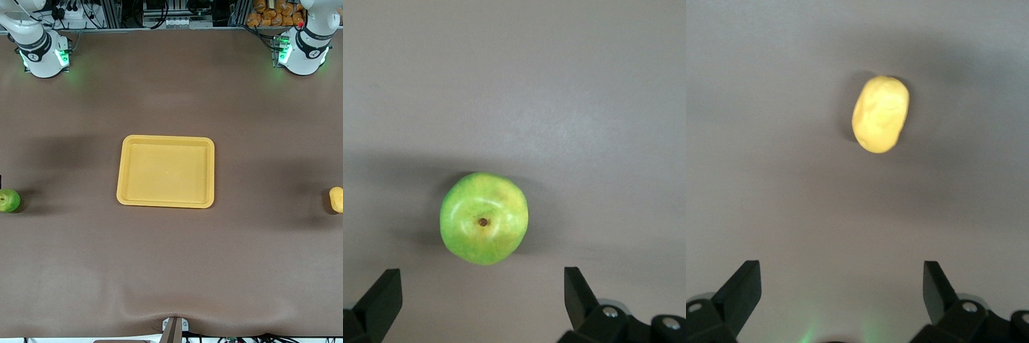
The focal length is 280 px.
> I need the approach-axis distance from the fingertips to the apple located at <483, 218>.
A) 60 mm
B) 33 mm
A
